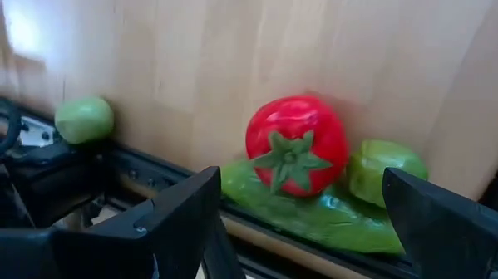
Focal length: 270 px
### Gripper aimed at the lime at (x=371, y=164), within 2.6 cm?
No.

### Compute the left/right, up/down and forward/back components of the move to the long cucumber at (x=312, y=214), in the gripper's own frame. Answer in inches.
You'd move 0.8 in to the right, 2.7 in down and 2.6 in forward.

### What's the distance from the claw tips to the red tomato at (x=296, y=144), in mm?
Around 62 mm to the red tomato at (x=296, y=144).

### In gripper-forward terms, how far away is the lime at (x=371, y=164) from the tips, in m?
0.062 m or so.

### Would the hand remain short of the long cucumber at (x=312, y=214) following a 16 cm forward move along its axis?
No.

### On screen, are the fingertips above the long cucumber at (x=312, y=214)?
Yes.

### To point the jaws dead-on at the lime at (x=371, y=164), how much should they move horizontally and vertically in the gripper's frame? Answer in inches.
The alignment correction needed for the lime at (x=371, y=164) in the gripper frame is 2.2 in to the right and 1.0 in down.

